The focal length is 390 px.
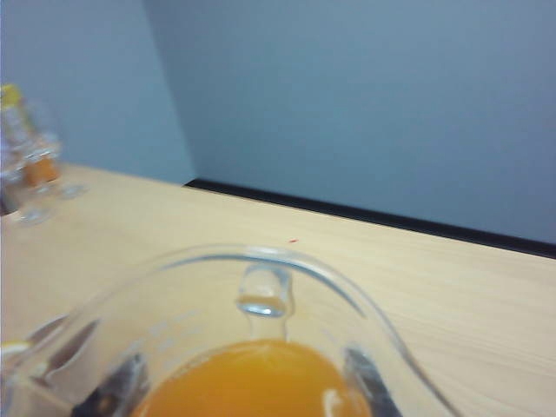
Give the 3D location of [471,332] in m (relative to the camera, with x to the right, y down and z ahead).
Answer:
(0.183, 0.122, 0.387)

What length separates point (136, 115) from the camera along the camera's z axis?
2060 millimetres

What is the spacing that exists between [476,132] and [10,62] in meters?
1.771

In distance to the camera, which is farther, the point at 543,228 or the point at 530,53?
the point at 543,228

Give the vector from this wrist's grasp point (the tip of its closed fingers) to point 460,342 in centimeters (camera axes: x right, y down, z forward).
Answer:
(17.8, 9.2, 28.3)

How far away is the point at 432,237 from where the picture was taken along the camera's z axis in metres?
0.530

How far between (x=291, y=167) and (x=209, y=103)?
552 millimetres

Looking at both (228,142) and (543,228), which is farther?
(228,142)

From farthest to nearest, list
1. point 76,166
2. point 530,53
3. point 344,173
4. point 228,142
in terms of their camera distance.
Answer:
point 228,142 > point 344,173 > point 530,53 > point 76,166

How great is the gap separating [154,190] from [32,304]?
1.090 feet

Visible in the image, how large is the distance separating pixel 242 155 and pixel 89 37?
34.60 inches

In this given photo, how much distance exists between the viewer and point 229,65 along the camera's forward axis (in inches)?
72.71

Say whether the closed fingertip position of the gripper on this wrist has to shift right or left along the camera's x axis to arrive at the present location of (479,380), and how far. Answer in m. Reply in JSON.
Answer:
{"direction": "right", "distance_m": 0.178}

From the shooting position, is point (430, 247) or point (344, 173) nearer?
point (430, 247)

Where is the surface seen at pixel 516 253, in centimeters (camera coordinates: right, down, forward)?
(28.0, 5.5, 47.6)

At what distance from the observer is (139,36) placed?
6.467 feet

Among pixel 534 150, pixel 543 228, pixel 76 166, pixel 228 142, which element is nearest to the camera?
pixel 76 166

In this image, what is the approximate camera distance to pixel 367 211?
6.094 feet

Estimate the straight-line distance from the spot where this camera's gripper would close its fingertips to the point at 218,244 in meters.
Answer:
0.507

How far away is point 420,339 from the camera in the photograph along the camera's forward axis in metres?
0.389

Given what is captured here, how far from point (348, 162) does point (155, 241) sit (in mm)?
1266

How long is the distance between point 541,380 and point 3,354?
0.432 meters

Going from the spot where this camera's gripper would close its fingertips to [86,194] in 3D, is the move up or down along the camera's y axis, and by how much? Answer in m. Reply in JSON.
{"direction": "up", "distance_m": 0.065}

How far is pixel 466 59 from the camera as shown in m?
1.304

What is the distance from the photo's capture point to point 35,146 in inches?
32.57

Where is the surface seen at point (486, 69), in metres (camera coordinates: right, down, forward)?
(0.662, -0.446, 1.290)

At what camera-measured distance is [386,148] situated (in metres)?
1.630
